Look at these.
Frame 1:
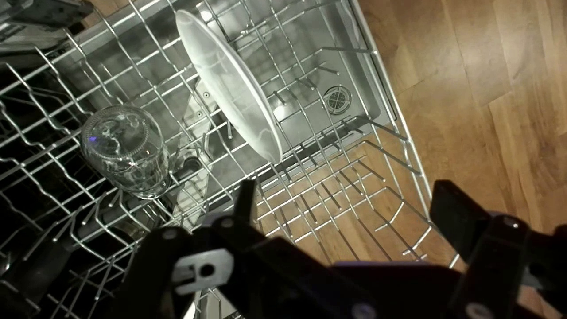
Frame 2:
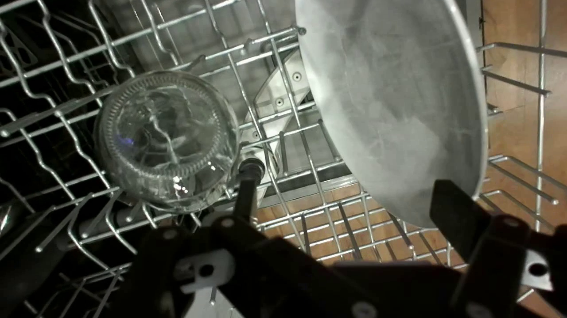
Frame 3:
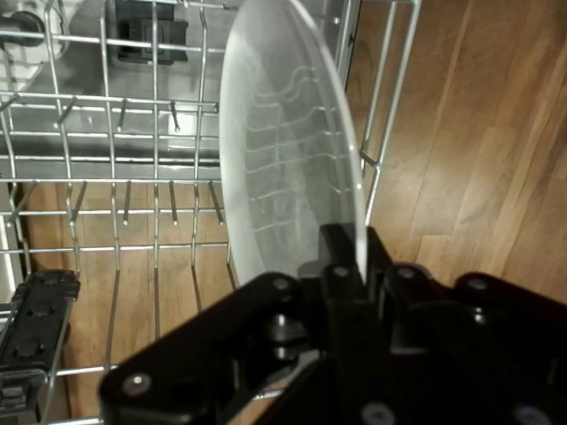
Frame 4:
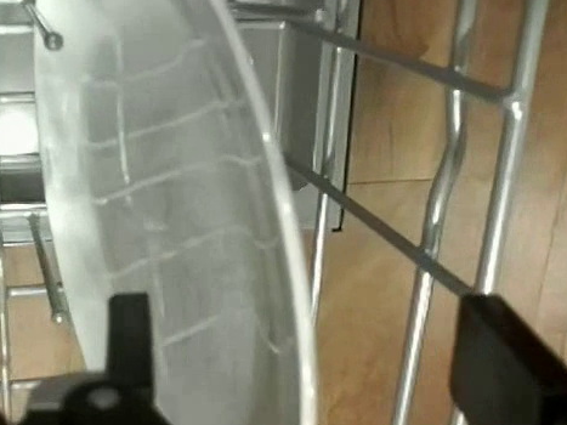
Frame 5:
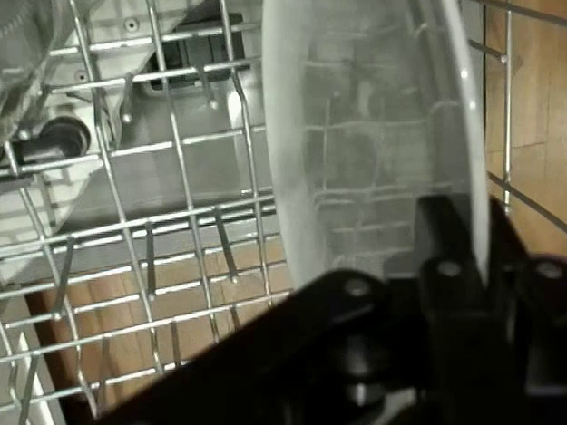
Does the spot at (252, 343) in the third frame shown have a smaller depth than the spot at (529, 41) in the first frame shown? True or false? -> True.
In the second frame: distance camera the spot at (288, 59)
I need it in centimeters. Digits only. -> 31.2
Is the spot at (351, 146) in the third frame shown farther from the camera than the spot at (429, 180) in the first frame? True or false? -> False.
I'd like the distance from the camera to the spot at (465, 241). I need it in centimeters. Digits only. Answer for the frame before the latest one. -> 112.7
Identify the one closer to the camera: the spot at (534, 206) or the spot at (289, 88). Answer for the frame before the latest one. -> spot at (289, 88)
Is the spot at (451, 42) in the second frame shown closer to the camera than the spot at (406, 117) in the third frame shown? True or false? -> True.
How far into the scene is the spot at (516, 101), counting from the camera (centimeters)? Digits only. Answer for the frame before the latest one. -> 22.5
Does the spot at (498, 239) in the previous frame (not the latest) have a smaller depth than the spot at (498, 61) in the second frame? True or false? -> True.
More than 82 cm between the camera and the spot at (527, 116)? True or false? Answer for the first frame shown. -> True.
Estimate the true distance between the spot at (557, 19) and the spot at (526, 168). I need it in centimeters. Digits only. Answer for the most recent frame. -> 88.6
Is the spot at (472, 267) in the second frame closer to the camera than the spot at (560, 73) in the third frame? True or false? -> True.
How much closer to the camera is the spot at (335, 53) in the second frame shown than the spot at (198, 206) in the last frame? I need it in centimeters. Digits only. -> 19.5
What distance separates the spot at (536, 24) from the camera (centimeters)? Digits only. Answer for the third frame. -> 111.2
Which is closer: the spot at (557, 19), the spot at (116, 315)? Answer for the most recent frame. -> spot at (557, 19)
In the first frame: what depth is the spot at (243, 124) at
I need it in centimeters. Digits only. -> 43.8
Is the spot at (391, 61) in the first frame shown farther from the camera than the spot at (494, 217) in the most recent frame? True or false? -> True.
